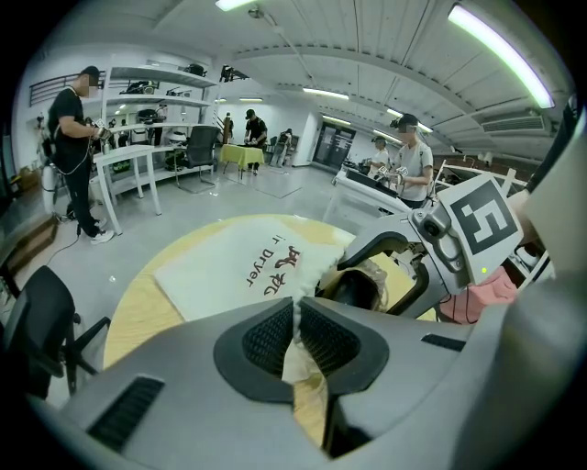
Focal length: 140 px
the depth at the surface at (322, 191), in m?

3.571 meters

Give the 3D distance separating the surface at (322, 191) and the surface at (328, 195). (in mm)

223 millimeters

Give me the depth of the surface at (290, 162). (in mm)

5537 millimeters

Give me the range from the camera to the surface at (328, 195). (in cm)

345.4 centimeters

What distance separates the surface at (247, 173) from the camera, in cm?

328.6 centimeters

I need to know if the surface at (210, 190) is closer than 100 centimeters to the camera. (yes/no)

no

